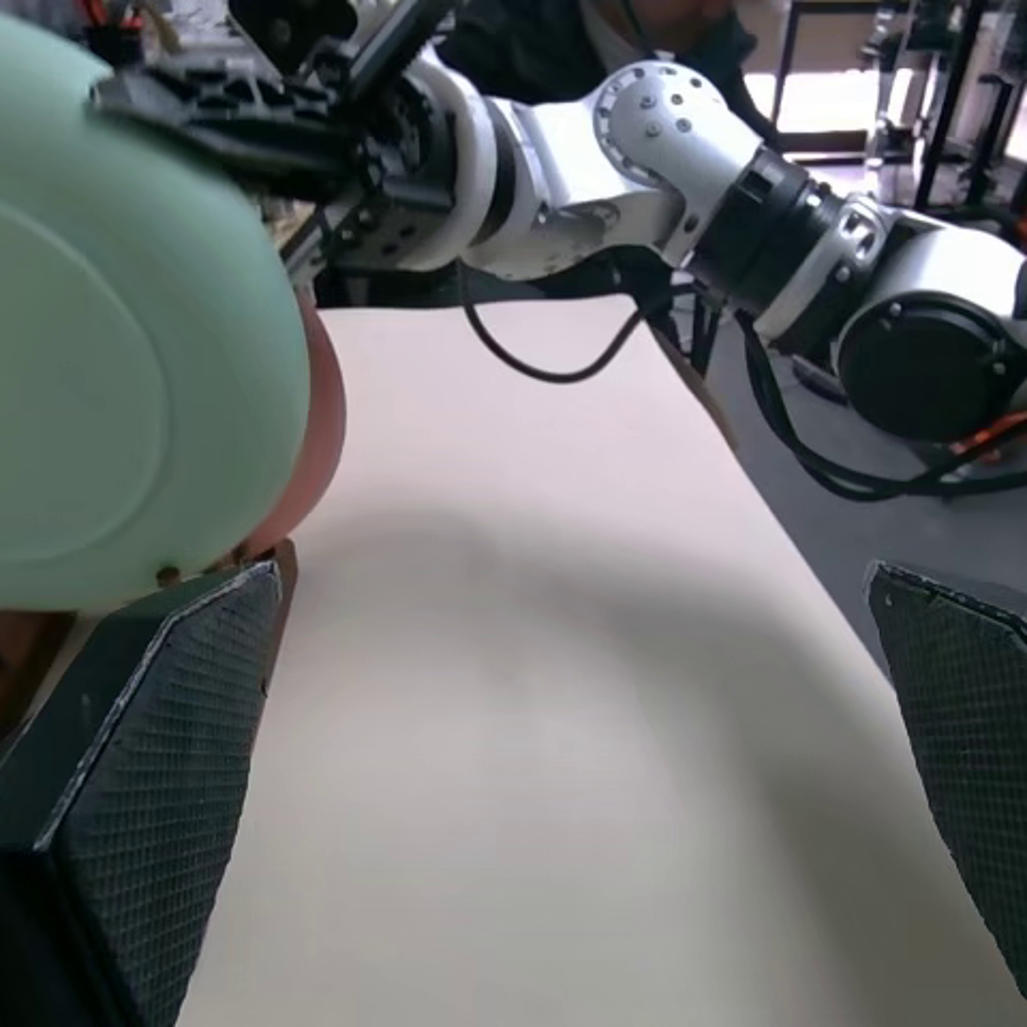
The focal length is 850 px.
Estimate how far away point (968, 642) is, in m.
0.081
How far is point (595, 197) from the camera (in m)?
0.315
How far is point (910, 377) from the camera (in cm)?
30.6
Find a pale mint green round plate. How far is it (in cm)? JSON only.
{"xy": [41, 257], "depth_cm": 20.1}
